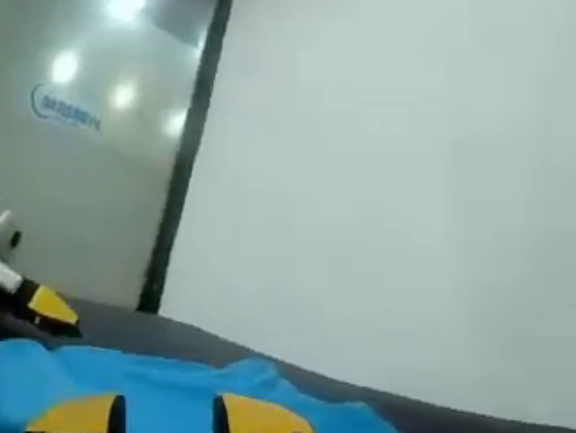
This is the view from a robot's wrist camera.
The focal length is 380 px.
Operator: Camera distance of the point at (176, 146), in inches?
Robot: Roughly 50.8 inches from the viewpoint.
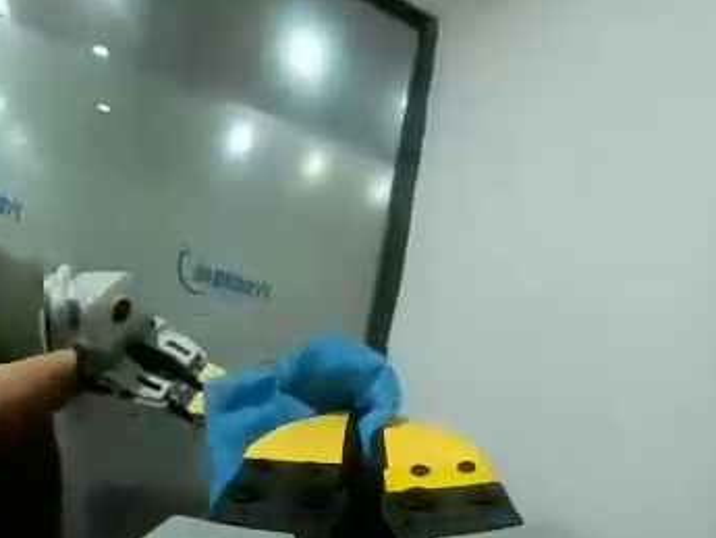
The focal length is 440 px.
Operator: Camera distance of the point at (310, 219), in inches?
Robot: Roughly 46.2 inches from the viewpoint.
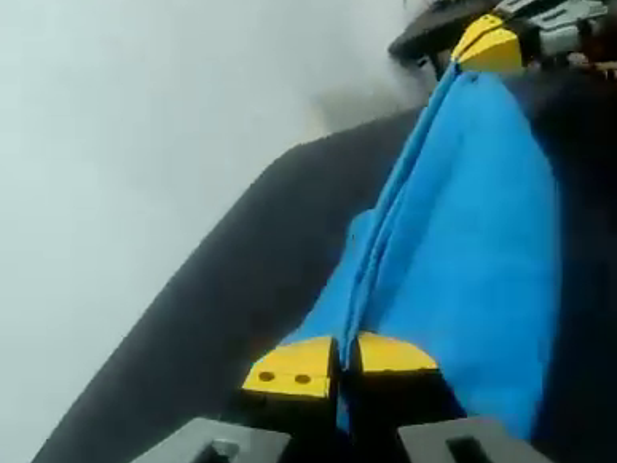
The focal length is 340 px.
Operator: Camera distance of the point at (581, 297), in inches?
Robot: Roughly 6.2 inches from the viewpoint.
